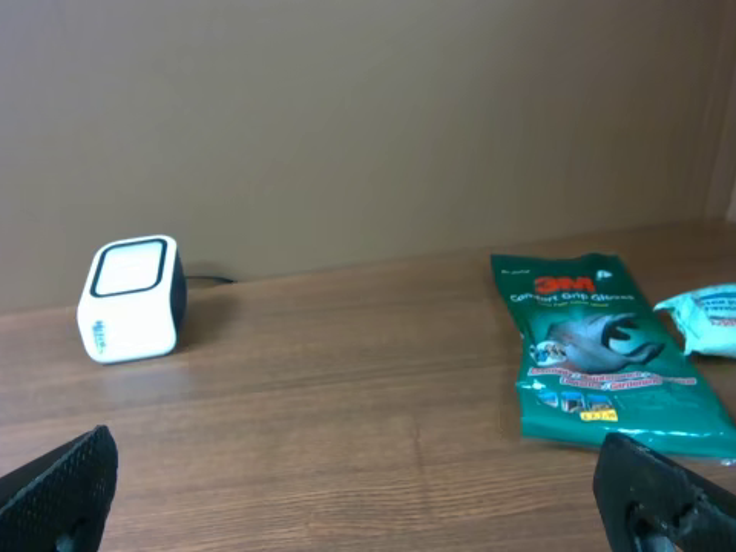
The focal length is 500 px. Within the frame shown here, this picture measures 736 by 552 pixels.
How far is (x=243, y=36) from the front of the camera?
1.700 feet

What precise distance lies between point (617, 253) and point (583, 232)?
0.071 m

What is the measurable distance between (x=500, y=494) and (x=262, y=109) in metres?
0.450

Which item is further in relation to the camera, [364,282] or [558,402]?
[364,282]

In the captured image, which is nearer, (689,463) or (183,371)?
(689,463)

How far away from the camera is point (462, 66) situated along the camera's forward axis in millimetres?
559

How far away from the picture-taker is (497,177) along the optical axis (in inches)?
24.44

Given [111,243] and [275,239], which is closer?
[111,243]

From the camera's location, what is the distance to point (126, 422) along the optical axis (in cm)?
40.4

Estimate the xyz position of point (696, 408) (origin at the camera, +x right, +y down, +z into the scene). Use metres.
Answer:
(0.218, 0.088, 0.333)

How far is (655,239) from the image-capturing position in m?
0.633

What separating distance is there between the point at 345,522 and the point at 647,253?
1.608ft

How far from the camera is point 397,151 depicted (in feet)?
1.940

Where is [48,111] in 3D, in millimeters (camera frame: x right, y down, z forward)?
(-346, -179, 525)

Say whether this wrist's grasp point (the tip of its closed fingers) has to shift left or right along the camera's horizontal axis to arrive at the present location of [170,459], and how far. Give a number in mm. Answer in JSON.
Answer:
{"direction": "left", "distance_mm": 143}

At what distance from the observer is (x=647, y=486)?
7.9 cm

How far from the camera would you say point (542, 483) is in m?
0.314

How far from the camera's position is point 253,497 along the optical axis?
1.066 feet

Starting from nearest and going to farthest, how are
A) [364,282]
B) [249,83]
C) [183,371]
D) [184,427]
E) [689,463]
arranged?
[689,463]
[184,427]
[183,371]
[249,83]
[364,282]

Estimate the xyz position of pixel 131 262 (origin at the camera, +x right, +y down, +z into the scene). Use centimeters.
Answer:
(-24.9, -1.4, 51.4)

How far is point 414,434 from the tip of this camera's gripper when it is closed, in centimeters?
28.2

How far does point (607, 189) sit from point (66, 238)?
677mm

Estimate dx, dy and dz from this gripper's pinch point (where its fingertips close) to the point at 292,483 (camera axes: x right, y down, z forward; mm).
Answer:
(-49, 105, 238)

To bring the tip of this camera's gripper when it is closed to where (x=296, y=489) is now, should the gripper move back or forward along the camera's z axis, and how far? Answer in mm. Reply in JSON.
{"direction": "forward", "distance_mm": 232}

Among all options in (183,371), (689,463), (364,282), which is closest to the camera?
(689,463)

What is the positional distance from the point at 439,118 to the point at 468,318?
0.240m

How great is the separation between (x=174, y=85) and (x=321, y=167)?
18.3 centimetres
